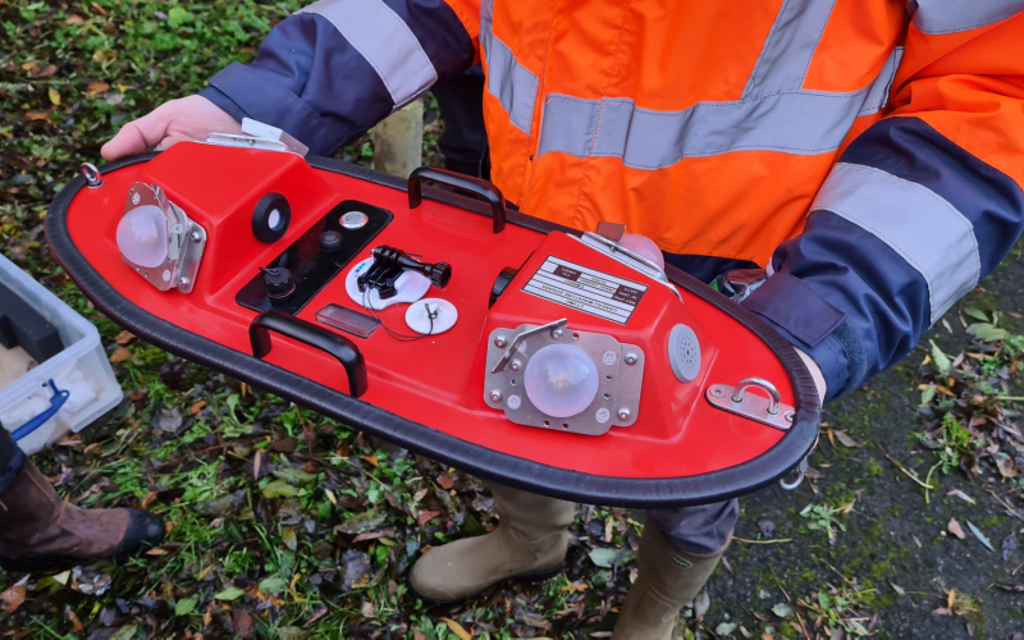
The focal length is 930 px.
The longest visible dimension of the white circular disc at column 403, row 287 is 85 millimeters.
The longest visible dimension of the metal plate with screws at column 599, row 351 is 137 millimeters.
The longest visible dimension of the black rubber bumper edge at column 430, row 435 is 691 millimeters.
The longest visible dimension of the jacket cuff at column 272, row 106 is 162 millimeters.
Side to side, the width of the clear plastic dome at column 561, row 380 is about 66 millimeters.
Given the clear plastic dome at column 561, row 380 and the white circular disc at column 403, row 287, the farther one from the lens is the white circular disc.
